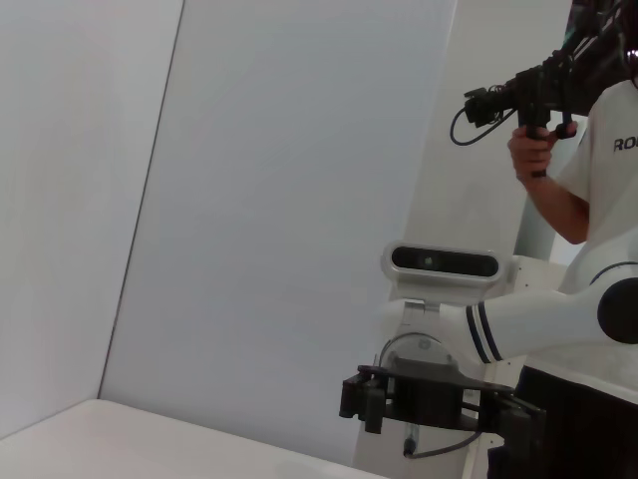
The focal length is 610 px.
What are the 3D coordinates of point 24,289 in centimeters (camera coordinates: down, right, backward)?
(5.1, -31.1, -66.2)

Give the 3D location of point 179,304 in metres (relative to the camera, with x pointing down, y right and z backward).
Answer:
(0.092, -0.194, -0.893)

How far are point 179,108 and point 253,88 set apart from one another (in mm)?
113

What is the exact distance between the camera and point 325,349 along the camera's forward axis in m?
0.87

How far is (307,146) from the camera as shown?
88.8cm

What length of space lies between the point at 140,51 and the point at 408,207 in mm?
422

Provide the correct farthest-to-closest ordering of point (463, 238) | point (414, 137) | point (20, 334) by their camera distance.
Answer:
point (463, 238), point (414, 137), point (20, 334)

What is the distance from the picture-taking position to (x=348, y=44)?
88.6 cm

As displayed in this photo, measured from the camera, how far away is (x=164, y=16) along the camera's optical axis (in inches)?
33.42

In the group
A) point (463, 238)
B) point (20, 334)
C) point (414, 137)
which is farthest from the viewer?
point (463, 238)

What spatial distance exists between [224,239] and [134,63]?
269 mm

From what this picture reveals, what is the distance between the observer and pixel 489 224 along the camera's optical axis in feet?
6.04

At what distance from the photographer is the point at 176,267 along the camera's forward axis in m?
0.90

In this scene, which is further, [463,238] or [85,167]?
[463,238]

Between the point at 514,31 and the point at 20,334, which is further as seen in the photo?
the point at 514,31

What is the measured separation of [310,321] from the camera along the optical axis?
34.47 inches

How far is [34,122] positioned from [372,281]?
1.574ft

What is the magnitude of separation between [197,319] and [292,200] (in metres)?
0.22

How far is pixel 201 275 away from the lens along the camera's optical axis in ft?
2.93

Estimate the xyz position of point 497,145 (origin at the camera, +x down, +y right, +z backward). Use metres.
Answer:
(-0.292, 0.557, -1.832)

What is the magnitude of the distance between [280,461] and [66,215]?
41.7 cm

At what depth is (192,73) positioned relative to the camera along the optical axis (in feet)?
2.95

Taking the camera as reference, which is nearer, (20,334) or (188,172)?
(20,334)
